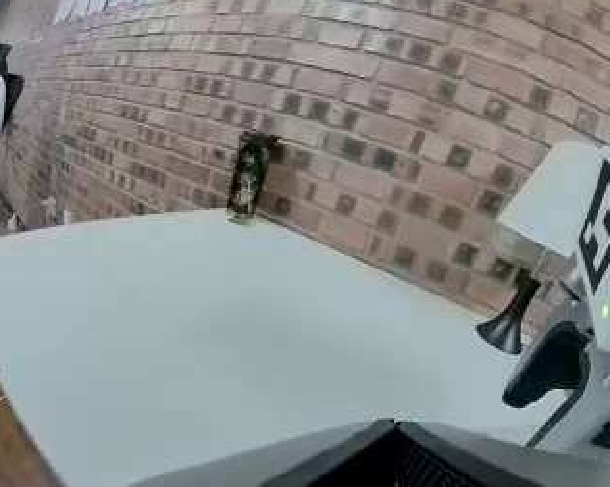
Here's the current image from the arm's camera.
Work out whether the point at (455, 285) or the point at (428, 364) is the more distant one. The point at (455, 285).
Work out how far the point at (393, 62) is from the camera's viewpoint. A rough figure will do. ~0.58 meters.
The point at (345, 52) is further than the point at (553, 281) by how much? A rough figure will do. ~0.17 meters.
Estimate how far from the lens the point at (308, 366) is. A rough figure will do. ~0.29 meters.
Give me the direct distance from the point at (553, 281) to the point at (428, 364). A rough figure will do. ~0.39 meters.
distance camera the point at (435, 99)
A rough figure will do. ~0.54 meters.
